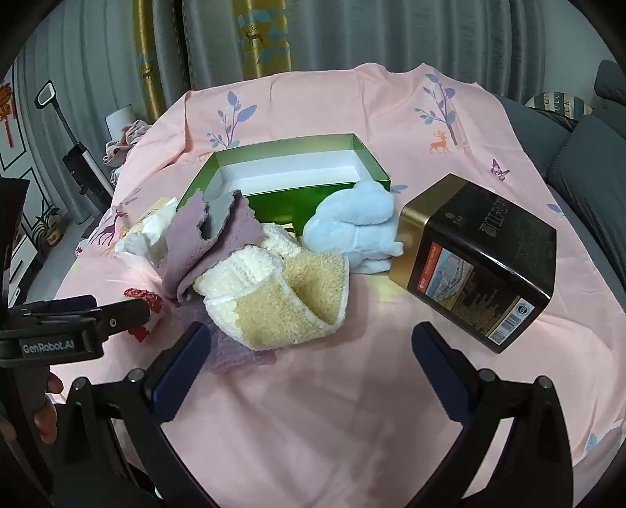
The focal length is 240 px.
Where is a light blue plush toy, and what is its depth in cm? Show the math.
Location: (355, 223)
Edges: (320, 203), (402, 246)
Size in the image = √((402 - 320)² + (246 - 203)²) = 93 px
Real size ≈ 8.5 cm
Depth = focal length · real size / size in the image = 240 · 8.5 / 93 = 21.9 cm
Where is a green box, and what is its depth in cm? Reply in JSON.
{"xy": [283, 177], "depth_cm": 42.8}
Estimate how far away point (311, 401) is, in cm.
16.2
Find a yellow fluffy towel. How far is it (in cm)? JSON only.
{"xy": [277, 293], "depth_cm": 12.9}
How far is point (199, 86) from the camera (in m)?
0.82
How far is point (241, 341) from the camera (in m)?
0.15
